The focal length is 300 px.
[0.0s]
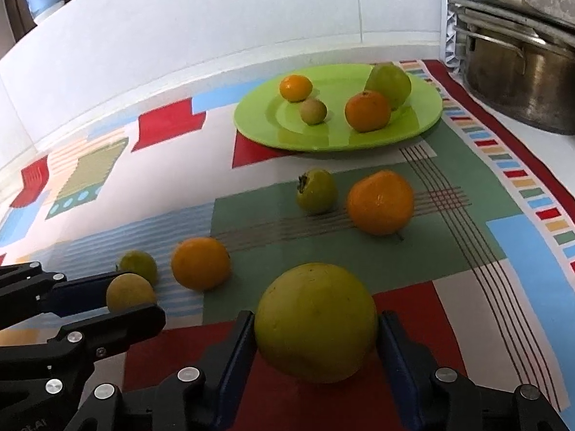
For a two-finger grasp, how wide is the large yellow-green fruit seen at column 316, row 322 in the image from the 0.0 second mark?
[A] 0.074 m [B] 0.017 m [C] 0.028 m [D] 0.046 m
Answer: D
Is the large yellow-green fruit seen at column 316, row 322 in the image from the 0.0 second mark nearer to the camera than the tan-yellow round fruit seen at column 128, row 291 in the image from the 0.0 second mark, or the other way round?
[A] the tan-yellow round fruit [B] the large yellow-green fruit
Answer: B
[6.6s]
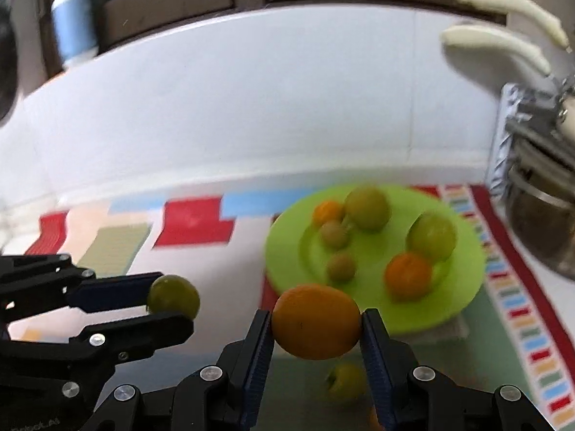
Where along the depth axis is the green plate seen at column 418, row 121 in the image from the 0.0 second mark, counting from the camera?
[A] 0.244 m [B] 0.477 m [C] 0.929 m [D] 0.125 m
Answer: A
